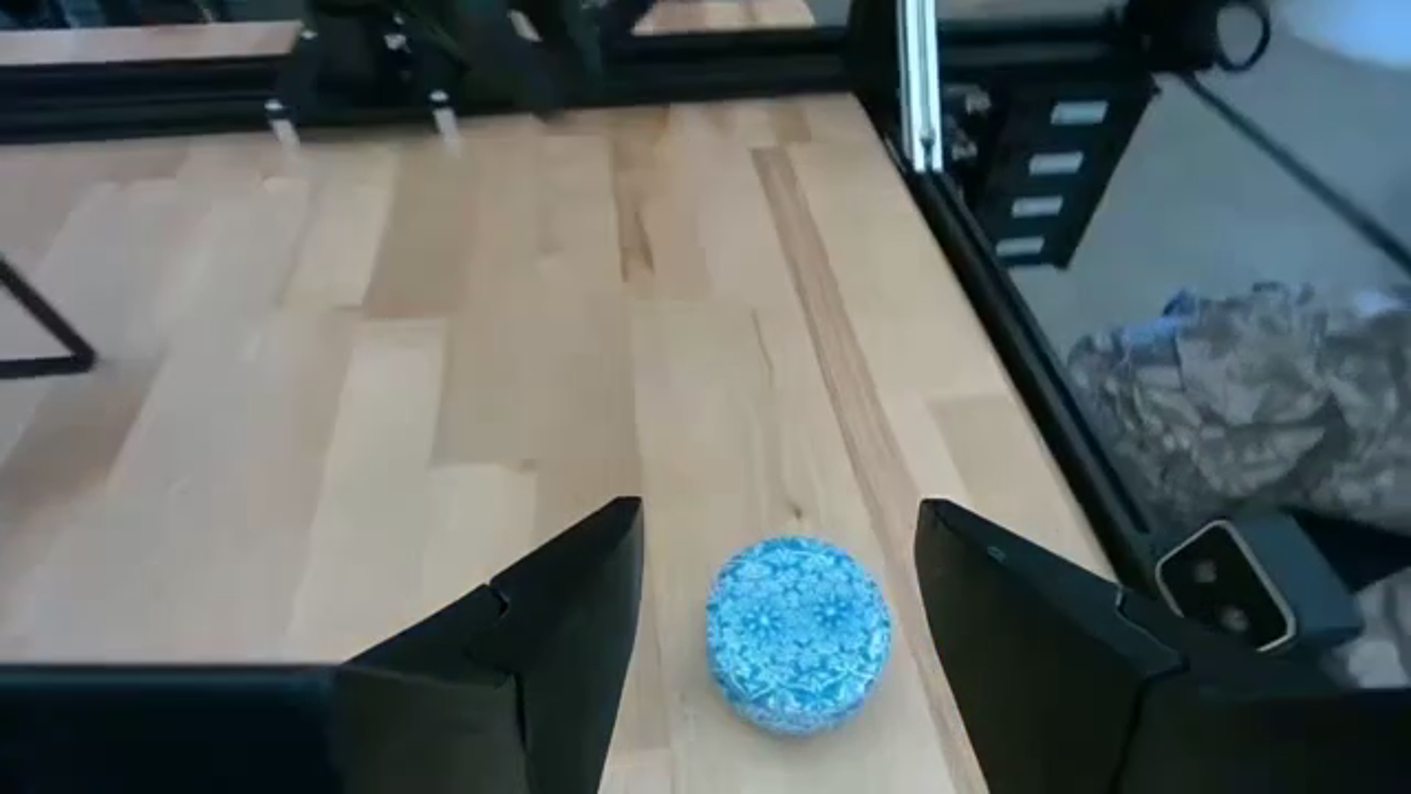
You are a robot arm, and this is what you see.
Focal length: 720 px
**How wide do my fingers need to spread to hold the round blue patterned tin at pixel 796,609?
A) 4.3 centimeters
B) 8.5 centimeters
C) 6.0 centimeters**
C

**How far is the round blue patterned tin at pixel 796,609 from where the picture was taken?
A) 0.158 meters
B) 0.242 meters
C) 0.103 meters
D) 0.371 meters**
B

